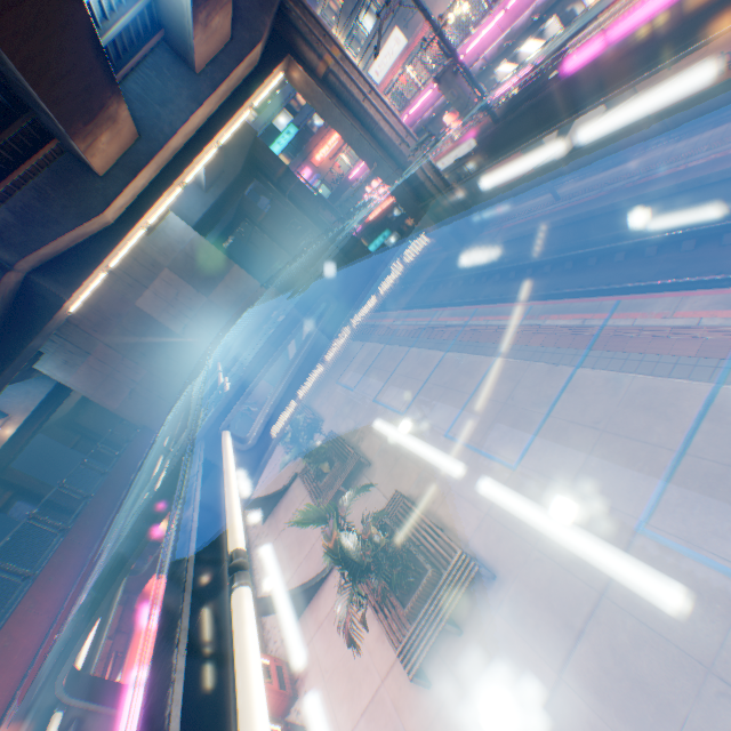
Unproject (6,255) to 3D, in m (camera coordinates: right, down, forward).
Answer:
(-12.39, -3.80, 12.61)

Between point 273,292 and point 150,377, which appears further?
point 150,377

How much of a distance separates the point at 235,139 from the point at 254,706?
33.1 meters

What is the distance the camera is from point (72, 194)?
13078 mm

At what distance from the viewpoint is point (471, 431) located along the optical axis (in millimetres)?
11305

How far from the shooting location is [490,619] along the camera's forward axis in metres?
7.52

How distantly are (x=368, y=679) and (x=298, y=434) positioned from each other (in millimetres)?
8788

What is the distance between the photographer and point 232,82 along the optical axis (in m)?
15.1

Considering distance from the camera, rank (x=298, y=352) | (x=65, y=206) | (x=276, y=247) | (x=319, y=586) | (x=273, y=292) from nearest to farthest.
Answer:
(x=298, y=352) → (x=273, y=292) → (x=319, y=586) → (x=65, y=206) → (x=276, y=247)

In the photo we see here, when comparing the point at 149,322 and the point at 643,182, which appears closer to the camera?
the point at 643,182

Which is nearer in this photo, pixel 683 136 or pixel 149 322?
pixel 683 136

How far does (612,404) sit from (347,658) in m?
9.21

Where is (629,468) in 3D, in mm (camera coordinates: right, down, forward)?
(5265, 2058, 7277)

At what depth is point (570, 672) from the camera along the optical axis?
6.07 meters

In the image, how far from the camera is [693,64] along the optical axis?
34.0ft

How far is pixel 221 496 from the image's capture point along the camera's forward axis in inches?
113

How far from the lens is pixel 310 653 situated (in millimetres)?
10680

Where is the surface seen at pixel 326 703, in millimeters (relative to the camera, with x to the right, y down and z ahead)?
(-997, 8542, 9250)

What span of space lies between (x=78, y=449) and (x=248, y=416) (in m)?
24.6

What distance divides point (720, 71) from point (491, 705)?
653 inches

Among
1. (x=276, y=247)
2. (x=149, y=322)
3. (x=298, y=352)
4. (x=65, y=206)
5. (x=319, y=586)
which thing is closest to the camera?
(x=298, y=352)

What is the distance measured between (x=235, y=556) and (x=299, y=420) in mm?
14404

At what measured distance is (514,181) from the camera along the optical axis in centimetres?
1747
